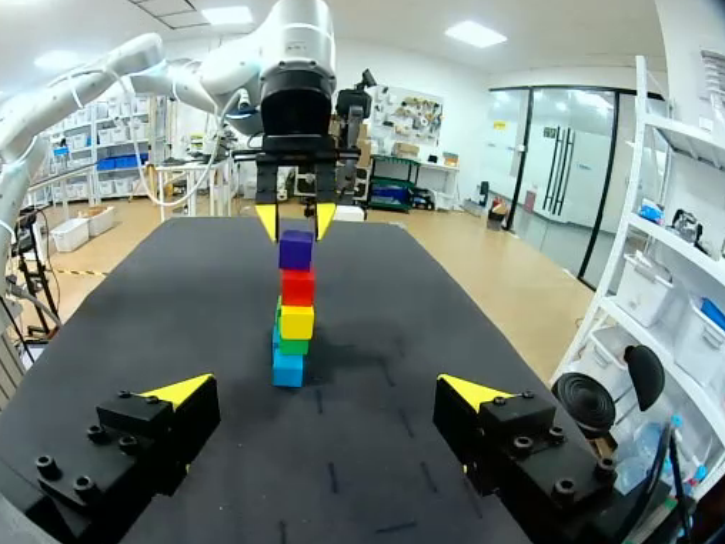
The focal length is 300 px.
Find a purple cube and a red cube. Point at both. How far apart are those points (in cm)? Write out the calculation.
Purple cube: pixel (294, 242), depth ≈ 27.2 cm
Red cube: pixel (297, 283), depth ≈ 27.8 cm
Offset in the image plane ≈ 3.8 cm
Depth offset = 27.8 - 27.2 = 0.6 cm
Distance = sqrt(offset in the image plane^2 + depth offset^2) = sqrt(3.8^2 + 0.6^2) = 3.8 cm
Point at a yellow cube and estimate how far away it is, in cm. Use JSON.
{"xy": [297, 319], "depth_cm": 28.0}
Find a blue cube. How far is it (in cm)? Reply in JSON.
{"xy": [289, 366], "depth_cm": 29.4}
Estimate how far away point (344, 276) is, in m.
0.552
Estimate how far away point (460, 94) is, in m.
4.016
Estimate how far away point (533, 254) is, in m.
3.169
